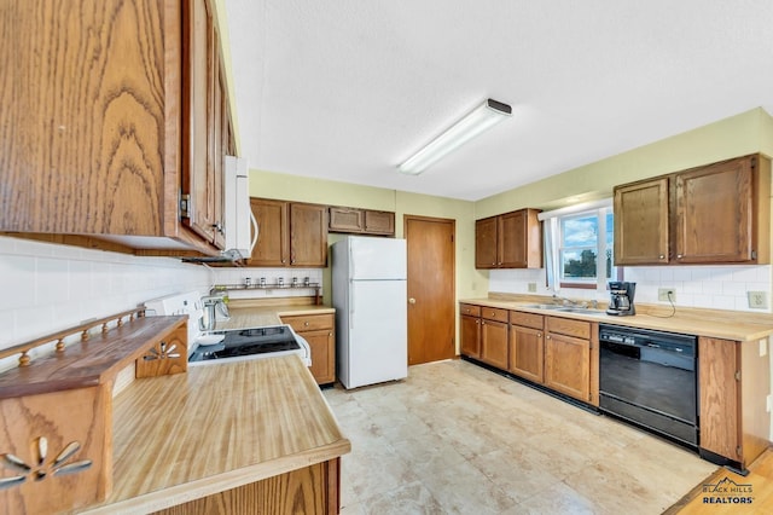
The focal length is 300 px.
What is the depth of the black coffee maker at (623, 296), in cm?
266.0
